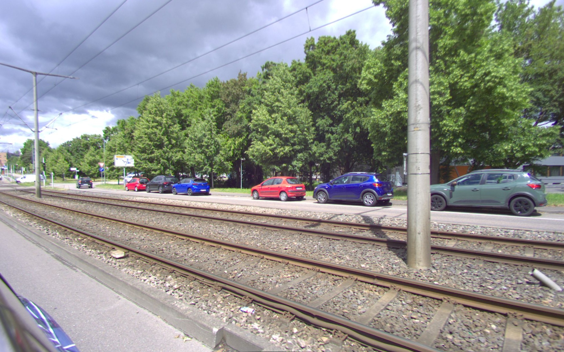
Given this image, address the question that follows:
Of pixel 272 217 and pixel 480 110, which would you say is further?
pixel 480 110

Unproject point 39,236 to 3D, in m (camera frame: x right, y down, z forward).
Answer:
(-5.81, 1.46, 7.16)

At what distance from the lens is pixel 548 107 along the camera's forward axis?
62.9ft

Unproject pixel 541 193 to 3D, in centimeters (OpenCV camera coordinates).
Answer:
(853, 57, 949)

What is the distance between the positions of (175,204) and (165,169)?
19.4 meters

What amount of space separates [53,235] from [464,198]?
44.1ft

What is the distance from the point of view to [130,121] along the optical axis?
5723 cm

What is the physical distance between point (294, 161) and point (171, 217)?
12102mm

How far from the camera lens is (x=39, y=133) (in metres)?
24.7

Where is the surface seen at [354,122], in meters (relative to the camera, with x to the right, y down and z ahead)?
(6.35, -4.25, 24.21)

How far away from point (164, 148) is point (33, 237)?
1076 inches

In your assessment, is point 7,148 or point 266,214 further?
point 7,148

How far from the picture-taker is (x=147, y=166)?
111 feet

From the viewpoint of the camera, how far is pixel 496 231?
6878 mm

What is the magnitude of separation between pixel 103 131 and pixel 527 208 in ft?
218

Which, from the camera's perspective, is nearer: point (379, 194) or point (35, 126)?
point (379, 194)

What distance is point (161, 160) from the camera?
33211 mm

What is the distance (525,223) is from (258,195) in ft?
42.6

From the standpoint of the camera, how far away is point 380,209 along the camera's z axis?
486 inches

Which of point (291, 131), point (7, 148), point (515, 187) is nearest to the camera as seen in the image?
point (515, 187)

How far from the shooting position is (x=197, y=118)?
34.8 m

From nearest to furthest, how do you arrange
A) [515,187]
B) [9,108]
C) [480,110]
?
[515,187], [480,110], [9,108]

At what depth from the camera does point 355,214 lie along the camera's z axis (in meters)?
10.7
